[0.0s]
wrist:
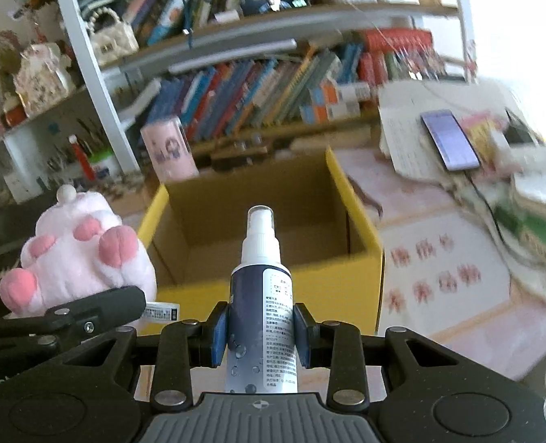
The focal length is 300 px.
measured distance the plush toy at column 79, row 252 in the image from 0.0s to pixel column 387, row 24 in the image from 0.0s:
1.041 meters
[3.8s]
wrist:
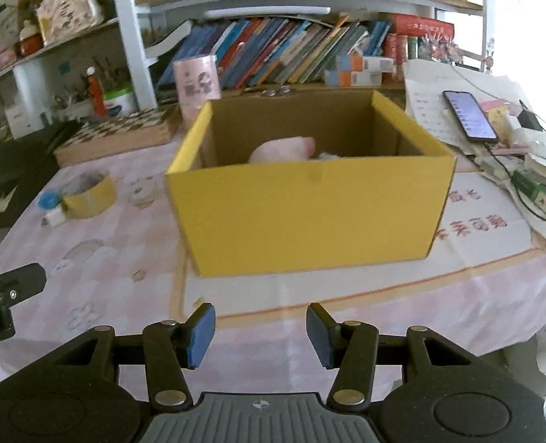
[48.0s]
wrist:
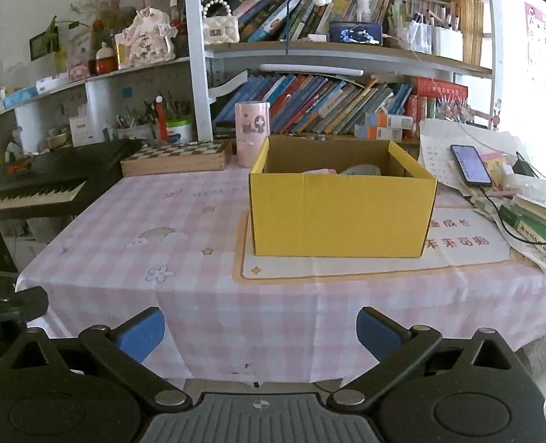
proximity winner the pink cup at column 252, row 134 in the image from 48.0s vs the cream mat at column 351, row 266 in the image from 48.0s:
the cream mat
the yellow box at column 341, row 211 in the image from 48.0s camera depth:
0.369 meters
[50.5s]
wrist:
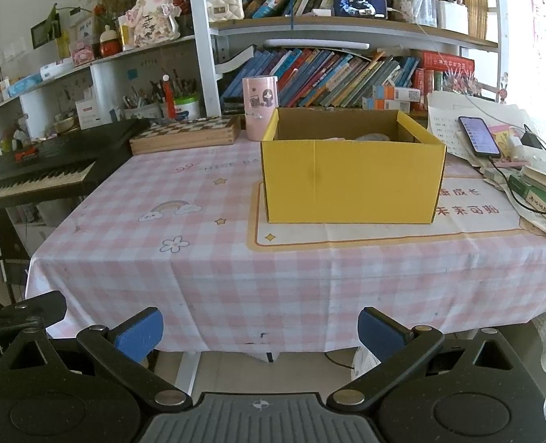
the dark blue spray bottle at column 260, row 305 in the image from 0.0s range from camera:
0.120 meters
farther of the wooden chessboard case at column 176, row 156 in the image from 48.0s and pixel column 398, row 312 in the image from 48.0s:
the wooden chessboard case at column 176, row 156 in the image from 48.0s
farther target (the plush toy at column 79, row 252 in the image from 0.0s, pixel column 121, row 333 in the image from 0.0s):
the plush toy at column 79, row 252 in the image from 0.0s
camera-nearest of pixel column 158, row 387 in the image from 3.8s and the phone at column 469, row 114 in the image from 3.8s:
pixel column 158, row 387 in the image from 3.8s
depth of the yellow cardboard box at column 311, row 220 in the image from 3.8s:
0.249 meters
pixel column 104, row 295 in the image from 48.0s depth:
0.357 meters
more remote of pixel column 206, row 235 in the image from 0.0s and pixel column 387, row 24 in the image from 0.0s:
pixel column 387, row 24 in the image from 0.0s
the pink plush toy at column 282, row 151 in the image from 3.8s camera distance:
0.332 meters
